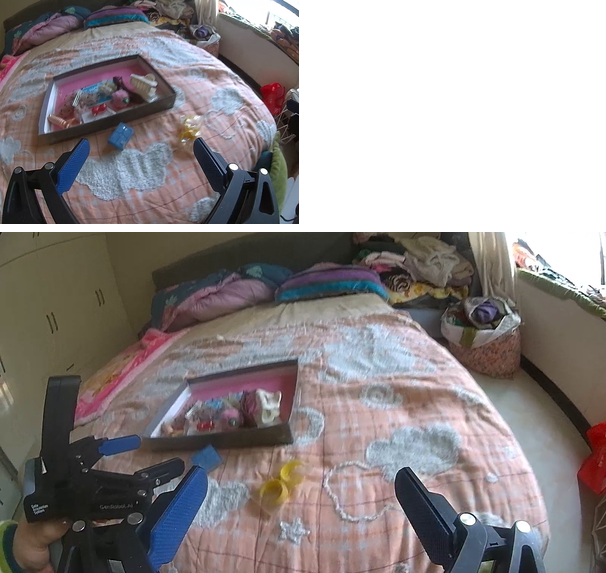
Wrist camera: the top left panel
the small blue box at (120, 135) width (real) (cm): 3.1
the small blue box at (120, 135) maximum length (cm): 4.5
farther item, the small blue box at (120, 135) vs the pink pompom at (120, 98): pink pompom
